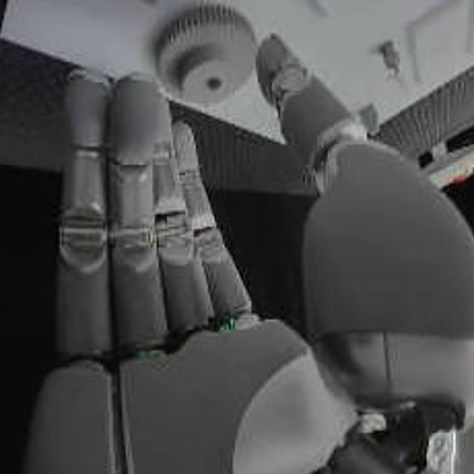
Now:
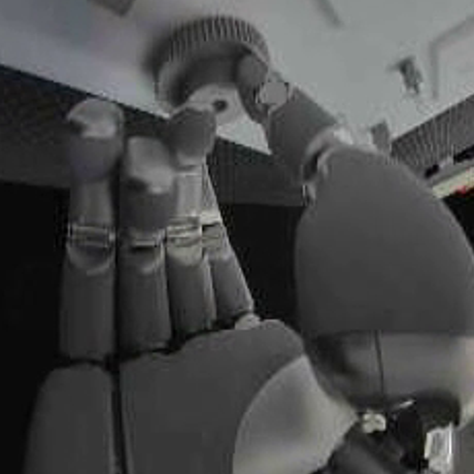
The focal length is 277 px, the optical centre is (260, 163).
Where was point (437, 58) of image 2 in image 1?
[415, 41]
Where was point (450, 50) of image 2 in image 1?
[426, 33]
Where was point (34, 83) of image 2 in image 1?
[60, 69]
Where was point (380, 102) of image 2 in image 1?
[365, 83]
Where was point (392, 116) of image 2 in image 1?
[377, 98]
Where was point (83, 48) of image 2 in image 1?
[108, 36]
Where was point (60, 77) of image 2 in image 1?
[86, 63]
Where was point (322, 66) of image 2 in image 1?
[310, 51]
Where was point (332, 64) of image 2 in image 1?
[319, 49]
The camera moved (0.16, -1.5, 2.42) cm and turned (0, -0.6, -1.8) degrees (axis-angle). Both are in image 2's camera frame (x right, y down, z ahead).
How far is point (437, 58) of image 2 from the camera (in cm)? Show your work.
Match in image 1: (415, 41)
Lens distortion: too large to triangulate
Depth by eye ≈ 17.3 cm
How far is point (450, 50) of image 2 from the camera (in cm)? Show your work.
Match in image 1: (426, 33)
Lens distortion: too large to triangulate
Depth by eye ≈ 16.5 cm
